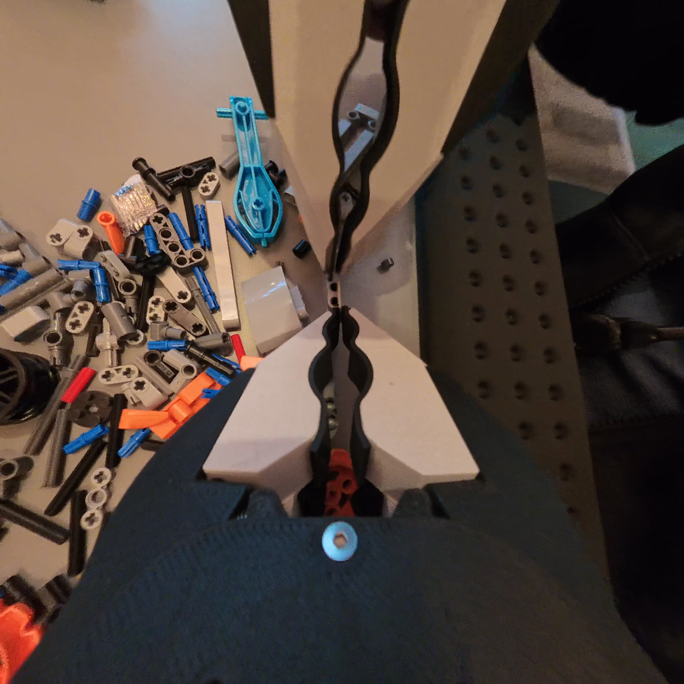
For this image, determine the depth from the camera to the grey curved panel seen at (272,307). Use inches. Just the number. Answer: 5.6
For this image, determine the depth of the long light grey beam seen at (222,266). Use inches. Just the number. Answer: 5.8
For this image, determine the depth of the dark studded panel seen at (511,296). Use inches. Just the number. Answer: 6.8
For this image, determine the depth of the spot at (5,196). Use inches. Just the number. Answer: 5.4
